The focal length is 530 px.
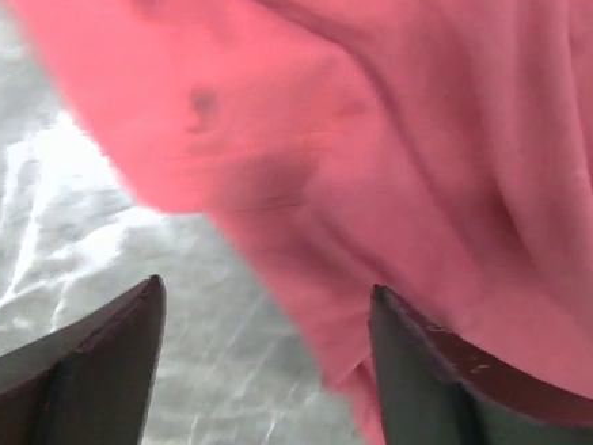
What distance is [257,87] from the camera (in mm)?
159

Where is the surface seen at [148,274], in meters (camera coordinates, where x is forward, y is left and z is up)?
(0.205, 0.058, -0.020)

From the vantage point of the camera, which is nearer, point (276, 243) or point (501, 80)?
point (501, 80)

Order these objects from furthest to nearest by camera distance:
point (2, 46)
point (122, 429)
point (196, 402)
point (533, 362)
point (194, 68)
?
point (196, 402) > point (533, 362) > point (2, 46) > point (194, 68) > point (122, 429)

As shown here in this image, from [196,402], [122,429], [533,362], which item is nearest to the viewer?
[122,429]

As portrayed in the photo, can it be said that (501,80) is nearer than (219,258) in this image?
Yes

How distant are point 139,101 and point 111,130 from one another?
0.01 meters

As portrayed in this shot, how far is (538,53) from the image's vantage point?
16.6 centimetres

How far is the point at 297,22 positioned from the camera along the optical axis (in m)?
0.17

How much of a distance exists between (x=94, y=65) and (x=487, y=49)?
12.0cm

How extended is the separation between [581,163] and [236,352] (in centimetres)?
14.4

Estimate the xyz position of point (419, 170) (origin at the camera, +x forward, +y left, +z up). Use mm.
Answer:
(183, -42, 18)

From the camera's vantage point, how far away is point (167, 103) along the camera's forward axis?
0.16 meters

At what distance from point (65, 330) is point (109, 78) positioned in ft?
0.28

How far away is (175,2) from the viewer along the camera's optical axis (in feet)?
0.50

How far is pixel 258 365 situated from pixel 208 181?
0.279ft

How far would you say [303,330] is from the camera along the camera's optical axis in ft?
0.68

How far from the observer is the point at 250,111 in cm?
16.2

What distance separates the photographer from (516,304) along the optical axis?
0.646 ft

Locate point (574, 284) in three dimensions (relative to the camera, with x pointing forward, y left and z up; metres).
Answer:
(0.189, -0.099, -0.022)

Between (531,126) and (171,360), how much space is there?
6.39 inches

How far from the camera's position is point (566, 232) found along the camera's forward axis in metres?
0.18
